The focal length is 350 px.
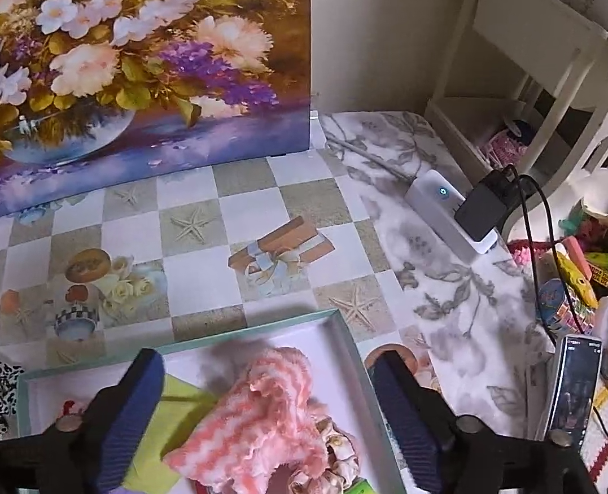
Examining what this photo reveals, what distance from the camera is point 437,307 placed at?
1.081ft

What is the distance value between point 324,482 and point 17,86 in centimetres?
45.9

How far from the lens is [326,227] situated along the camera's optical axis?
361 millimetres

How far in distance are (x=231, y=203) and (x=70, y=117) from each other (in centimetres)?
20.6

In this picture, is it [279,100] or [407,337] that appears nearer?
[407,337]

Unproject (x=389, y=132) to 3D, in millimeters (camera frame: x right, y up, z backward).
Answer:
(125, 163, -467)

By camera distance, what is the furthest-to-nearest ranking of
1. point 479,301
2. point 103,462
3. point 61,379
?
point 479,301 → point 61,379 → point 103,462

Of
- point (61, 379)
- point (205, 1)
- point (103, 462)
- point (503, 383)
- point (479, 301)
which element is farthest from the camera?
point (479, 301)

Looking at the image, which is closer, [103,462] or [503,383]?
[103,462]

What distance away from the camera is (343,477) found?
20.9 cm

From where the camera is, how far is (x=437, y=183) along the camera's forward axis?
382mm

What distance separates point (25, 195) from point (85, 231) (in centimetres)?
10.8

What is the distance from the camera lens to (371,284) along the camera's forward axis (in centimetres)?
33.5

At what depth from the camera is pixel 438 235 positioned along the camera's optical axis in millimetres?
378

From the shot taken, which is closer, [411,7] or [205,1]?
[205,1]

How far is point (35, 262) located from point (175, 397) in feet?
0.736

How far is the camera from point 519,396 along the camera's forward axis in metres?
0.286

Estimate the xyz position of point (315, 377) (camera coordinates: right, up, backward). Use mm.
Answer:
(12, -110, -277)

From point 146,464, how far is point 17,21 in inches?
16.48

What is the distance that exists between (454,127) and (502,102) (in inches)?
9.33

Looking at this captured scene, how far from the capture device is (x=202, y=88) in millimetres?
327

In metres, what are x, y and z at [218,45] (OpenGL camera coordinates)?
(-0.081, 0.207, -0.303)

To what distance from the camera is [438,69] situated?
0.491 m
